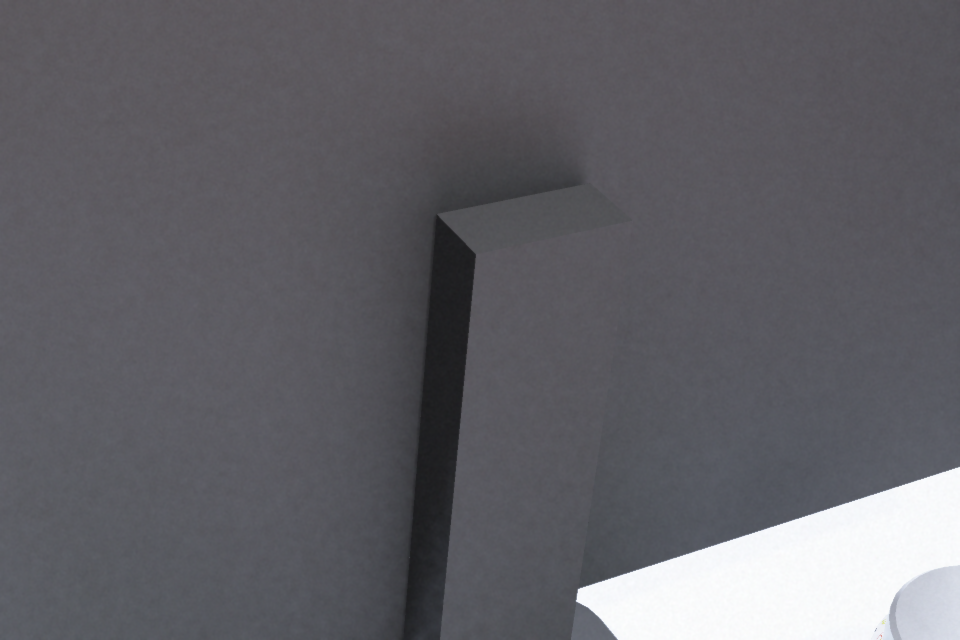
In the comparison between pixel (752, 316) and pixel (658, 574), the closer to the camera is pixel (752, 316).
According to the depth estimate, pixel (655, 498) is 66 cm from the camera.
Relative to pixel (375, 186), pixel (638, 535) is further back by 15 cm.
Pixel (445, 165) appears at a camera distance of 53 cm.
